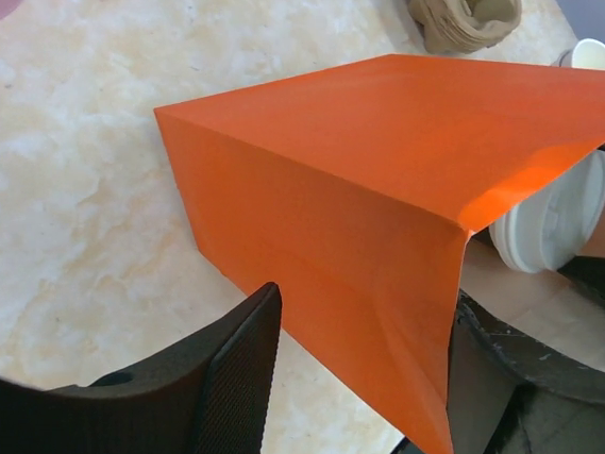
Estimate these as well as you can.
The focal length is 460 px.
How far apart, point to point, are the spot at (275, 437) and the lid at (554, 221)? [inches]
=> 10 inches
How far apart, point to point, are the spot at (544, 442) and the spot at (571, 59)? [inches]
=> 17 inches
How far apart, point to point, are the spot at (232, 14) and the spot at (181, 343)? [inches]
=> 15 inches
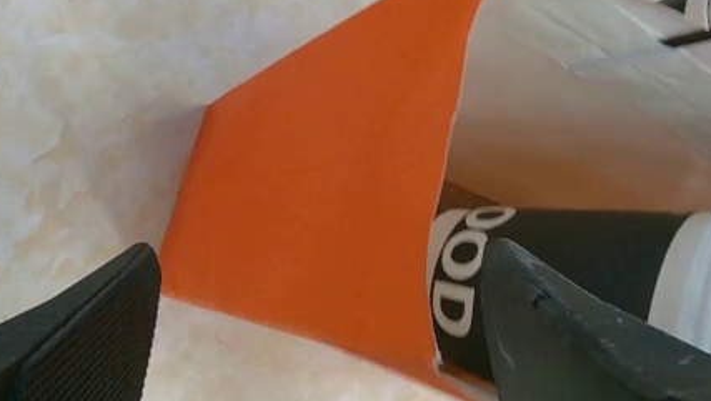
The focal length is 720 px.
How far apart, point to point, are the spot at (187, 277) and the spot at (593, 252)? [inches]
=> 7 inches
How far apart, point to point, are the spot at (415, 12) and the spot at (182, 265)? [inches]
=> 8 inches
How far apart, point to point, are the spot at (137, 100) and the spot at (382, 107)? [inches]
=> 9 inches
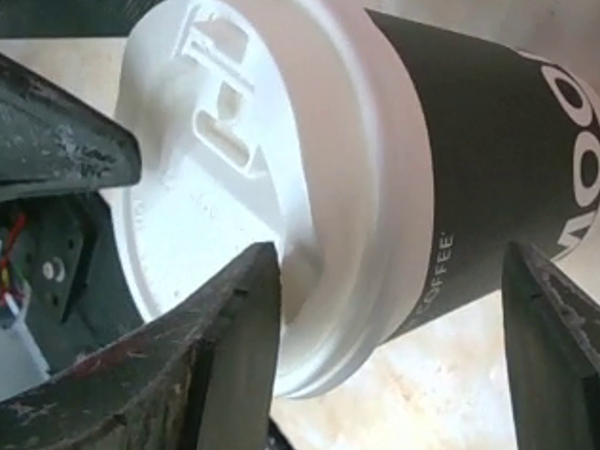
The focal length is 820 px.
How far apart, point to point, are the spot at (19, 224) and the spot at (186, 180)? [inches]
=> 14 inches
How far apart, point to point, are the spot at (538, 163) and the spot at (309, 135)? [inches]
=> 3 inches
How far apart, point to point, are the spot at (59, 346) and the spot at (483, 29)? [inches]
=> 14 inches
